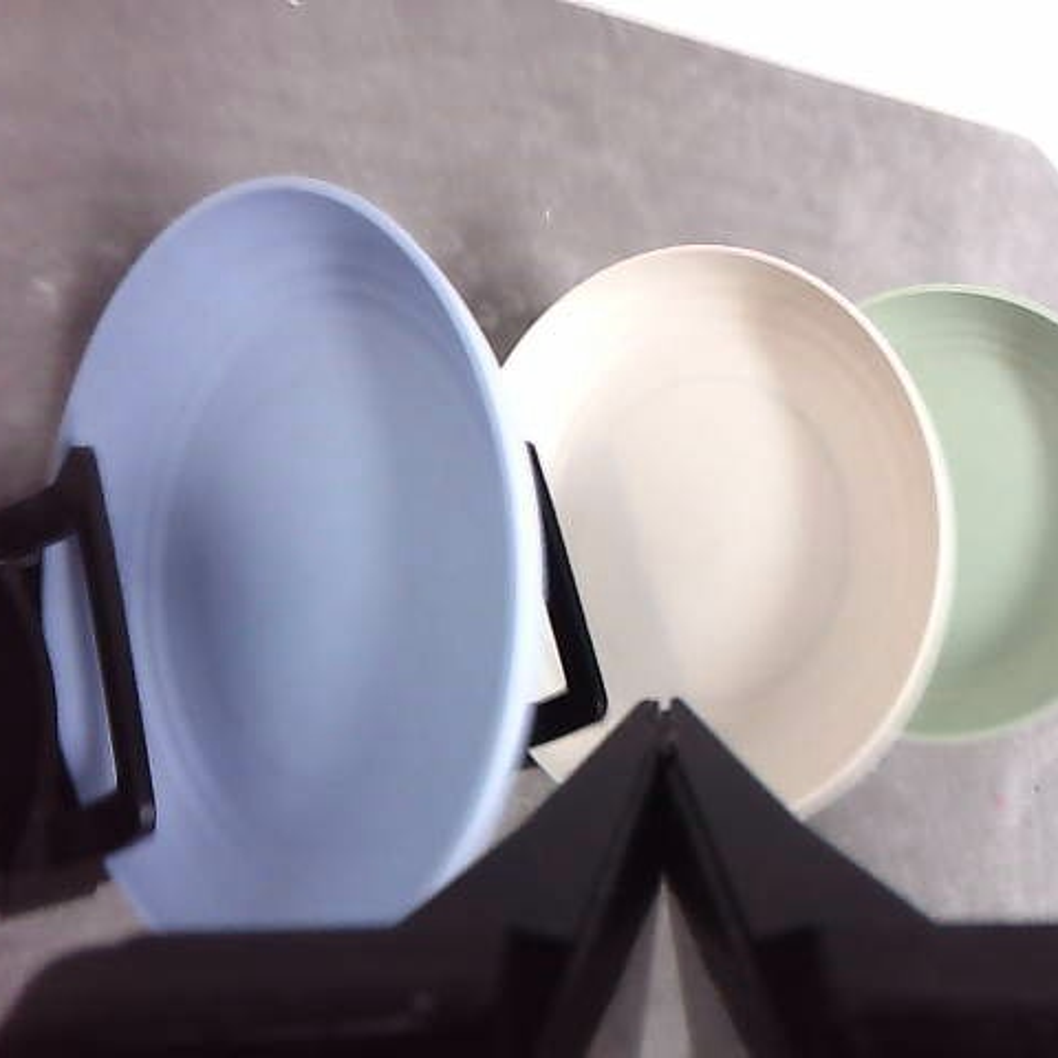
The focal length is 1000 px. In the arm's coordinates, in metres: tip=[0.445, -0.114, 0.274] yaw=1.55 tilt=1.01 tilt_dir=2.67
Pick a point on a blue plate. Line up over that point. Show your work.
Blue plate: pixel (294, 554)
Going straight down, the gripper lands at: (187, 968)
Offset right in the image ≈ -0.015 m (measured parallel to the ground, though from here the point appears right of the landing spot)
Offset up in the image ≈ 0.095 m
Image right, in the arm's axes = (cos(yaw), sin(yaw)) = (cos(1.55), sin(1.55)) = (0.021, 1.000)
Image up, in the arm's axes = (-sin(yaw), cos(yaw)) = (-1.000, 0.021)
Move = offset right · image right + offset up · image up = -0.015 · (0.021, 1.000) + 0.095 · (-1.000, 0.021) = (-0.095, -0.013) m
Goal = tip + move = (0.445, -0.114) + (-0.095, -0.013) = (0.350, -0.127) m
Length of the move = √((-0.095)² + (-0.013)²) = 0.096 m
Lined up to begin with (within 0.02 m)? 0.096 ≥ 0.02, so no
